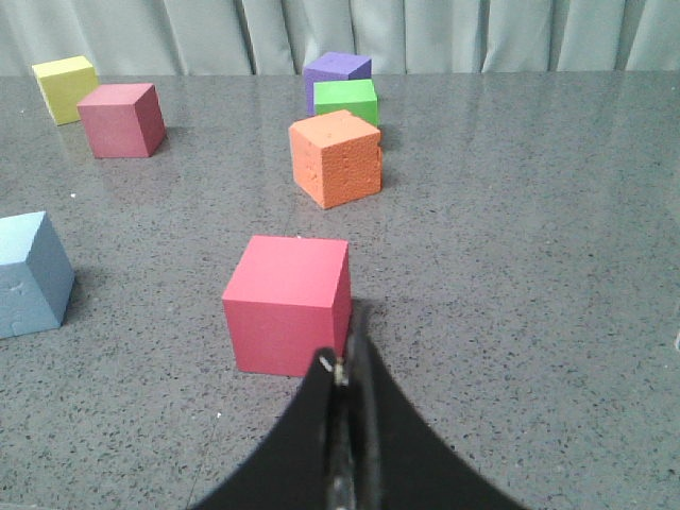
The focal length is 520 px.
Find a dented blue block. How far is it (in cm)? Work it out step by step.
Position in the image: (33, 271)
Edge pixels: (37, 211), (37, 332)
Span in pixels = 332 - 211 = 121 px
Real span ≈ 8.2 cm
Depth = focal length · real span / span in pixels = 520 · 8.2 / 121 = 35.2 cm
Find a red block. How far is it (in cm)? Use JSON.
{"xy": [288, 303], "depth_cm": 27.9}
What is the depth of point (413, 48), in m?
0.723
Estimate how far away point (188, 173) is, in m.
0.529
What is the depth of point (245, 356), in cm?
31.0
